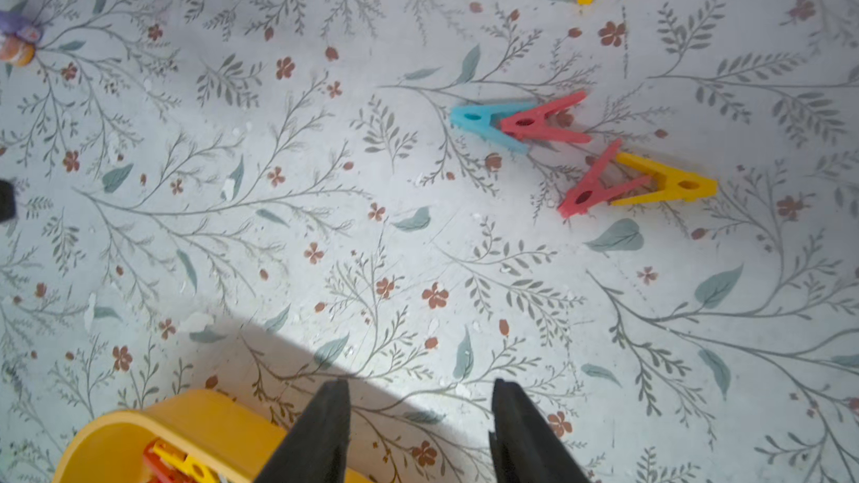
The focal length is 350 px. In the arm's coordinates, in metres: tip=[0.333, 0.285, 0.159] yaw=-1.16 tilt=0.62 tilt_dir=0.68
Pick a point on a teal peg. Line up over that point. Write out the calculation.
Teal peg: at (480, 122)
Going straight down, the gripper lands at: (460, 315)
Offset right in the image ≈ 0.015 m
Offset up in the image ≈ 0.119 m
Image right, in the arm's axes = (cos(yaw), sin(yaw)) = (cos(-1.16), sin(-1.16)) = (0.399, -0.917)
Image up, in the arm's axes = (-sin(yaw), cos(yaw)) = (0.917, 0.399)
Move = offset right * image right + offset up * image up = 0.015 * (0.399, -0.917) + 0.119 * (0.917, 0.399) = (0.115, 0.034) m
New position = tip + move = (0.333, 0.285) + (0.115, 0.034) = (0.448, 0.319) m
Distance to move = sqrt(0.115^2 + 0.034^2) = 0.120 m
Already lined up (within 0.02 m)? 0.120 >= 0.02, so no
